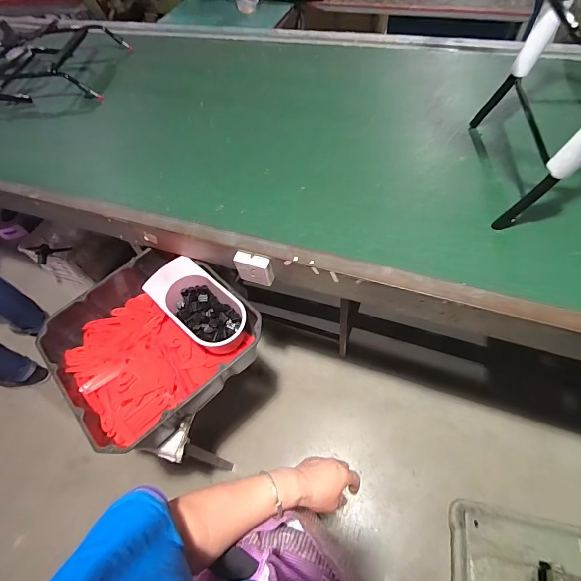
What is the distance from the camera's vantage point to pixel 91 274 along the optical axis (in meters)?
1.66

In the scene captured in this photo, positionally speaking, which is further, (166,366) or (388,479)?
(388,479)

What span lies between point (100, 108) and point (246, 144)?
1.871 feet

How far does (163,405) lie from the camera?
2.726ft

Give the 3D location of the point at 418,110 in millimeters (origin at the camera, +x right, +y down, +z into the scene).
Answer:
(394, -553, 1070)

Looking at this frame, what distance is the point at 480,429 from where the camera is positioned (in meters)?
1.36

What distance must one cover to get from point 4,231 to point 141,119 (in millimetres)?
1053

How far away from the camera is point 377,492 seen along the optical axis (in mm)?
1257

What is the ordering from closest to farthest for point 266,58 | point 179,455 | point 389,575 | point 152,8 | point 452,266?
1. point 452,266
2. point 179,455
3. point 389,575
4. point 266,58
5. point 152,8

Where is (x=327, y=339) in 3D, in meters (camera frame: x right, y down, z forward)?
(0.156, 0.205, 1.478)

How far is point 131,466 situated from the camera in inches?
52.68

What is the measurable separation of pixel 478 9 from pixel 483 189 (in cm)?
107.1

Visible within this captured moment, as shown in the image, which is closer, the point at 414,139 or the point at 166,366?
the point at 166,366

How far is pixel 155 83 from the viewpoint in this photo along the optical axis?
48.20 inches

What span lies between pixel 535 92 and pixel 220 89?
38.42 inches

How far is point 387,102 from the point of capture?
1.12 metres

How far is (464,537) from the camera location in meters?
1.14

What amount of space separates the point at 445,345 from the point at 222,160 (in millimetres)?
1113

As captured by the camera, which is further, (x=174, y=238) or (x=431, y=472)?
(x=431, y=472)

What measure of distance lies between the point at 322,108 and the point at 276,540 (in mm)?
1154

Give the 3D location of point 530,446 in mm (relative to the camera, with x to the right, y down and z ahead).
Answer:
(887, 576, 1312)

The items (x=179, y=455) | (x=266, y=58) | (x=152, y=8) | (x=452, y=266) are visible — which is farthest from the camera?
(x=152, y=8)

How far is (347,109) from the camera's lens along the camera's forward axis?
113.4 centimetres
